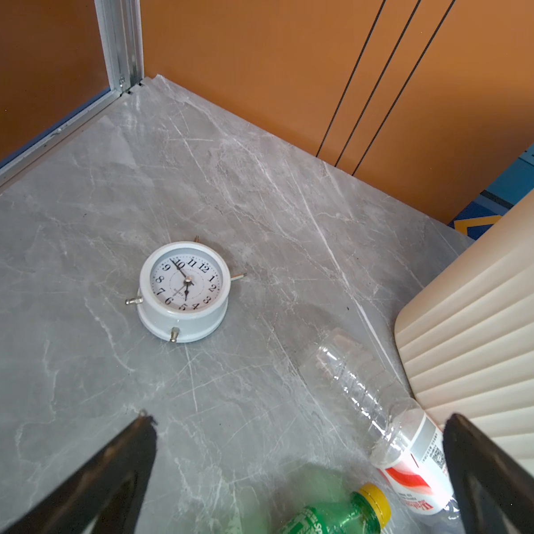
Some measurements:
**Question:** How far should the end effector advance along its axis to be level with the alarm clock at pixel 183,292? [m]
**Answer:** 0.182 m

**Question:** What's the horizontal offset of the alarm clock at pixel 183,292 from the tool tip in this view? [m]
**Answer:** left: 0.108 m

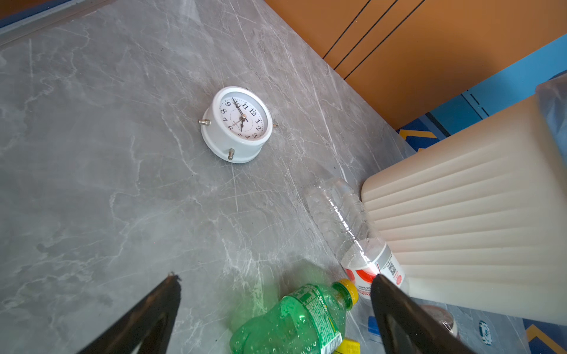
**Question:** How far should the end effector advance along its axis to be level with the green Sprite bottle at pixel 294,322? [m]
**Answer:** 0.049 m

**Question:** What's the horizontal offset of the white alarm clock at pixel 238,123 from the tool tip in this view? [m]
**Answer:** left: 0.045 m

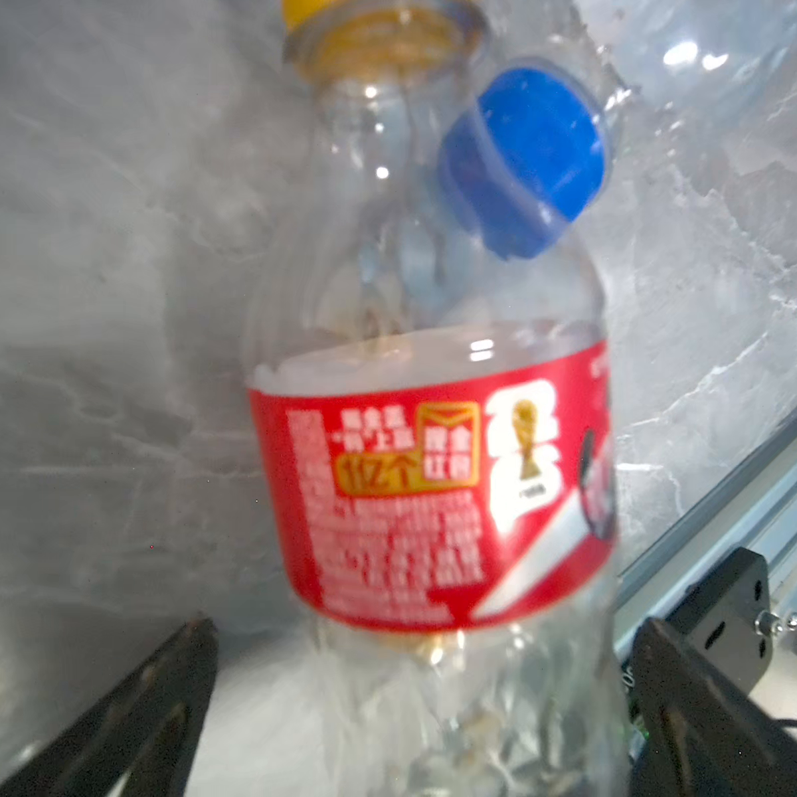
**Question:** How far should the end effector advance along its axis to be level with the blue cap at pixel 529,151? [m]
**Answer:** 0.026 m

**Question:** What's the horizontal offset of the blue cap at pixel 529,151 from the tool tip in this view? [m]
**Answer:** right: 0.019 m

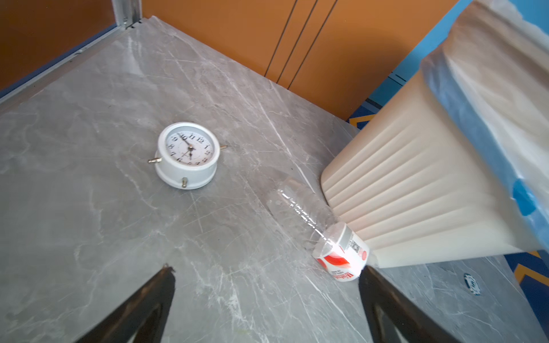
**Question:** How far should the end effector advance along its axis to be level with the small white alarm clock at pixel 189,154? [m]
**Answer:** 0.187 m

**Question:** What's the horizontal offset of the small white alarm clock at pixel 189,154 from the tool tip in this view? [m]
**Answer:** left: 0.106 m

